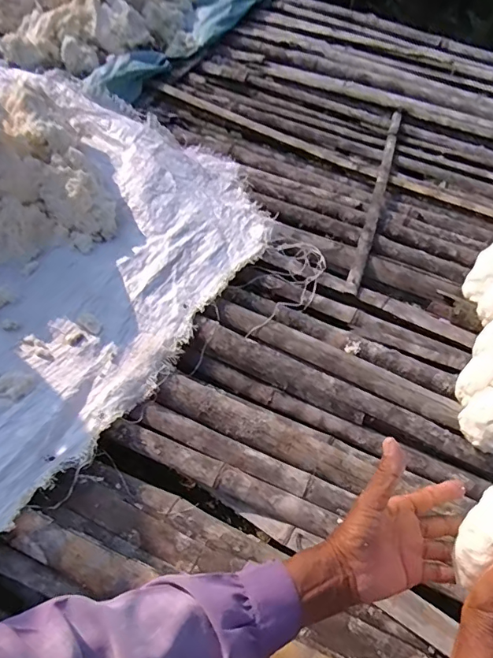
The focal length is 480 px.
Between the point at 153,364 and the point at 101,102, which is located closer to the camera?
the point at 153,364

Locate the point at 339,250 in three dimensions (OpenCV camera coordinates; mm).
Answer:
(173, -139, 915)

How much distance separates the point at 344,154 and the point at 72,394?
0.84 m

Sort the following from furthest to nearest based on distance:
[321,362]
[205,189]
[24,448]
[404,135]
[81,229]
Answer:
[404,135] > [205,189] > [81,229] > [321,362] > [24,448]

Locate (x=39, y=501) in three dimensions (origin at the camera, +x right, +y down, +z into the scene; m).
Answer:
(-0.244, 0.205, 0.540)

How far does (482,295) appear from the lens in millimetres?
810

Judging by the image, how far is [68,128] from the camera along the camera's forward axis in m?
0.98

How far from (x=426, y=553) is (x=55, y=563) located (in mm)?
391

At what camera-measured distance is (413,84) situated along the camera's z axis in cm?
137.8

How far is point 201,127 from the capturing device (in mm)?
1223

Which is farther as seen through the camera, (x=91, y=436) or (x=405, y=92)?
(x=405, y=92)

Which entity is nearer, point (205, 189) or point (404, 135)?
point (205, 189)

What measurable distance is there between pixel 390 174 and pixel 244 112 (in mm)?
417

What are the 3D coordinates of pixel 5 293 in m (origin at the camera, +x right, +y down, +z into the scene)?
(-0.392, -0.052, 0.795)

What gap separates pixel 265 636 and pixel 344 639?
0.20 m

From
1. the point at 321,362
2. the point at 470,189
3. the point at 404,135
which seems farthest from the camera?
the point at 404,135

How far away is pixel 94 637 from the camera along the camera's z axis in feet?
0.99

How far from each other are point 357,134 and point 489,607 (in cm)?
113.5

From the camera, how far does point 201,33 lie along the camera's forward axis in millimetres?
1446

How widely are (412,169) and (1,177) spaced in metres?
0.84

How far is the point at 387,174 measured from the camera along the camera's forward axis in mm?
1097

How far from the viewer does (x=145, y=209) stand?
0.93m

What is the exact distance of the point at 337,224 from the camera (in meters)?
0.98
